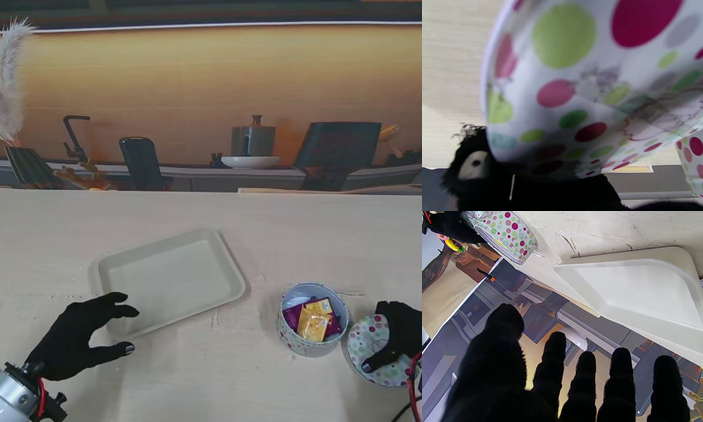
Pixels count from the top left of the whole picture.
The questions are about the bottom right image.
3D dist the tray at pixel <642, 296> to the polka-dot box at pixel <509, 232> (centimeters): 31.8
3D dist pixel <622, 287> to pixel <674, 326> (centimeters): 12.6
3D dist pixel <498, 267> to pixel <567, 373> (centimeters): 92.9
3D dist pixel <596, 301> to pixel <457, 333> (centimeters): 94.3
